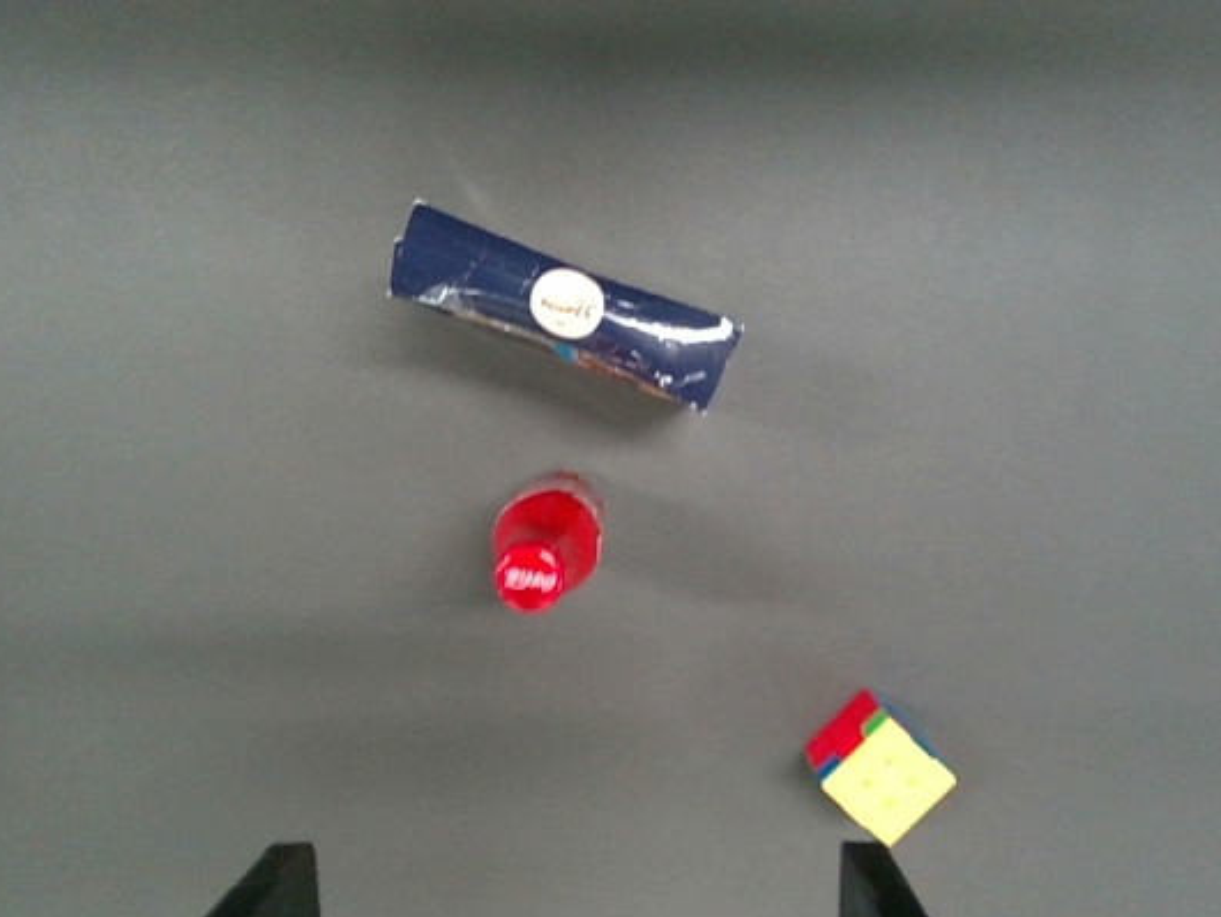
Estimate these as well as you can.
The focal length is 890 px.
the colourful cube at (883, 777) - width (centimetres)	7.2
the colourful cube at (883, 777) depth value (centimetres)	50.9
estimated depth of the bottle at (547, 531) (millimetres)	382
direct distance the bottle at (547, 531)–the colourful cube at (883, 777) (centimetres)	26.1
